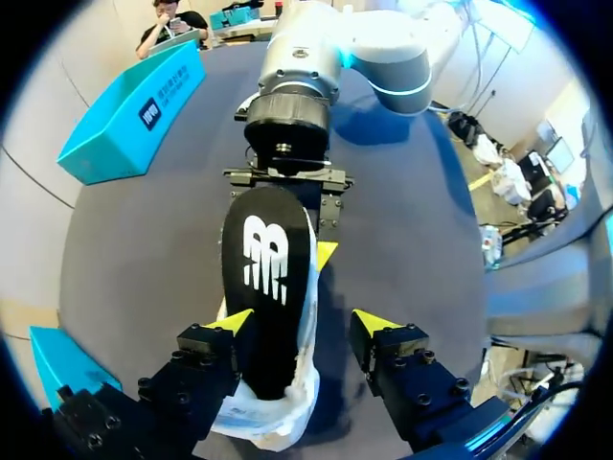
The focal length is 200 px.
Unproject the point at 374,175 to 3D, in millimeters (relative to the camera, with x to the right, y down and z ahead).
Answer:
(110, -93, 298)

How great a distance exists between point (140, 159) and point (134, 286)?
0.231 metres

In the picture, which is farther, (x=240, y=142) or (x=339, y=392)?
(x=240, y=142)

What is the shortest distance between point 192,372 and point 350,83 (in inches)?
22.10

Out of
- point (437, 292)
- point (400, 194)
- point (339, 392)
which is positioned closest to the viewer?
point (339, 392)

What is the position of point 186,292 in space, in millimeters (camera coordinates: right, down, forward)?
(-162, 79, 235)

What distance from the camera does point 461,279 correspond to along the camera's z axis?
0.812 ft

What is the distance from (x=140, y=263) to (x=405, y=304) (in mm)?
402

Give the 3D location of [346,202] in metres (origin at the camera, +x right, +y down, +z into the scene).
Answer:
(0.059, -0.045, 0.281)

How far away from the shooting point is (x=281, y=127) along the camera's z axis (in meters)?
0.125

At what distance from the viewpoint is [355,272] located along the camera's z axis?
0.822 ft

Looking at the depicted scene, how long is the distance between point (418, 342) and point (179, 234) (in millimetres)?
307

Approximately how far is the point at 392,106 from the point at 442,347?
14.50 inches

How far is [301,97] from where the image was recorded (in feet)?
0.392

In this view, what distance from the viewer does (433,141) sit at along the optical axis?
33.7 centimetres

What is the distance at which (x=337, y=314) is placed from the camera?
234 millimetres

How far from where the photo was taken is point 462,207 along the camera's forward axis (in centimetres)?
28.8

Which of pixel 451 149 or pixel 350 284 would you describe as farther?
pixel 451 149

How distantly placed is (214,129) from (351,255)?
335 mm

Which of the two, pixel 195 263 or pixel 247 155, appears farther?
pixel 247 155

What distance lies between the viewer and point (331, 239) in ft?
0.658

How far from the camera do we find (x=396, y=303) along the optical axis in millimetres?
238

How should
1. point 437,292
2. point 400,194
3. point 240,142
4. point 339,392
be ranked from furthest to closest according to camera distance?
point 240,142 > point 400,194 > point 437,292 > point 339,392
